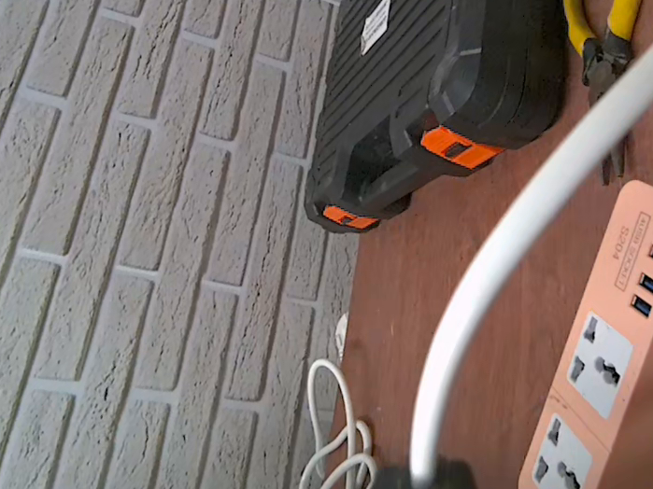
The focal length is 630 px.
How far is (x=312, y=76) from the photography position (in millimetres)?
810

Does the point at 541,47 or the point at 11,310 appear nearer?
the point at 541,47

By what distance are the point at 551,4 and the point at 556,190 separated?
1.198 ft

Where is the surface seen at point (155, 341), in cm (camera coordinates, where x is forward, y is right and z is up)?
(70.0, -16.7, -8.6)

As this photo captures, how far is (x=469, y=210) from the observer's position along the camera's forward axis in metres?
0.491

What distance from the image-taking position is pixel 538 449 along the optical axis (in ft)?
1.015

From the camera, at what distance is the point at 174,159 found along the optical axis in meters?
0.741

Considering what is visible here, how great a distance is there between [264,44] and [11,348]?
409 mm

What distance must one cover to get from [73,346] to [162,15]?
358mm

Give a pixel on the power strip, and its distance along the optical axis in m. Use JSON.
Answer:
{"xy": [627, 373], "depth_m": 0.258}

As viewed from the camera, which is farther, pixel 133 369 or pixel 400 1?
pixel 133 369

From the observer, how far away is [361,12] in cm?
64.4

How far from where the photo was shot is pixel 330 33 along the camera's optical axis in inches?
33.01

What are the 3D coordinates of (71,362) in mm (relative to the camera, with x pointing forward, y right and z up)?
(673, -235, -99)

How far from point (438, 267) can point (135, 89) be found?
0.414 metres

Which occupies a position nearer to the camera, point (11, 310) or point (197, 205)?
point (11, 310)

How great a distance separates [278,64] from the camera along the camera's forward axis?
2.625ft

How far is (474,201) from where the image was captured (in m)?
0.485
